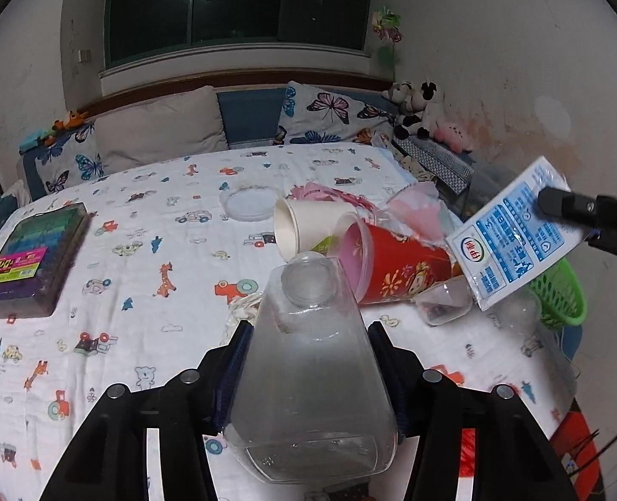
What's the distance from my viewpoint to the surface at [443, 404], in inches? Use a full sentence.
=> The surface at [443, 404] lies at roughly 2.3 in from the camera.
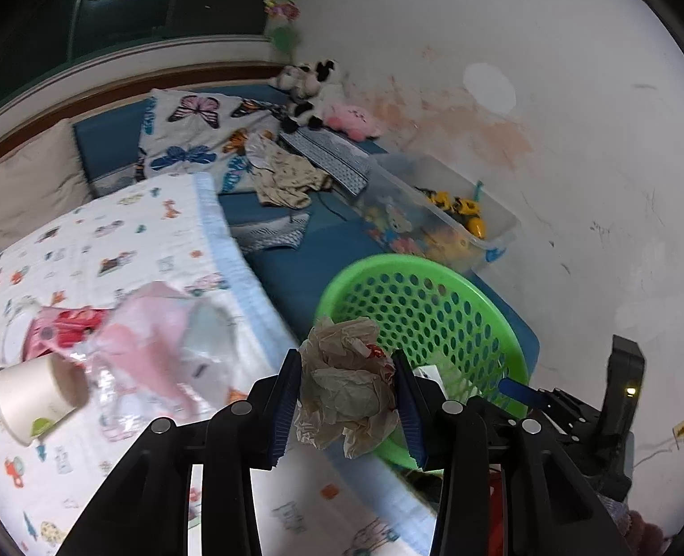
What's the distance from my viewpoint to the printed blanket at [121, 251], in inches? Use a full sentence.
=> The printed blanket at [121, 251] lies at roughly 10.7 in from the camera.
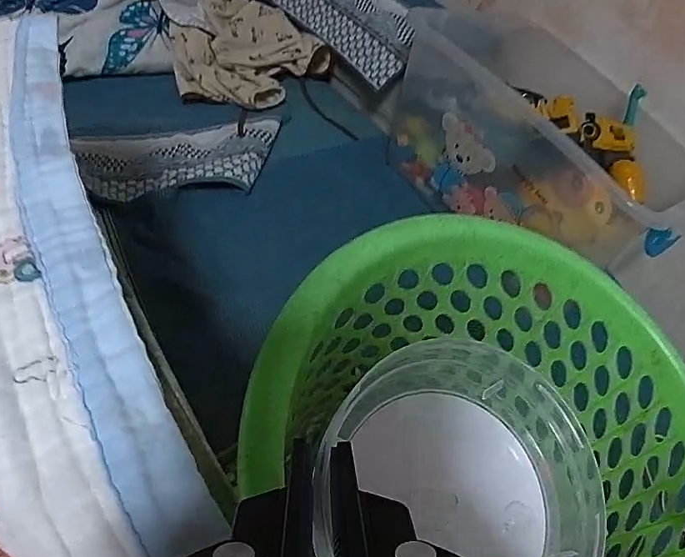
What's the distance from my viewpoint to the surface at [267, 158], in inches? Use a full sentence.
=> The surface at [267, 158] lies at roughly 28.8 in from the camera.
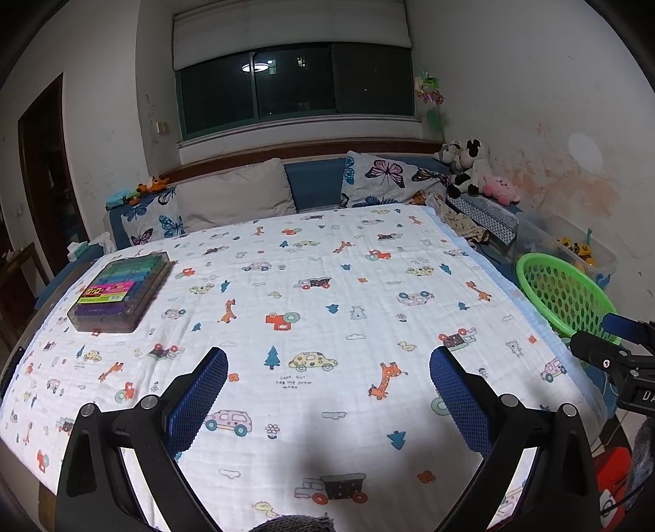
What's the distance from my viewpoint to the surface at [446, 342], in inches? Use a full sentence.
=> The surface at [446, 342] lies at roughly 10.5 in from the camera.
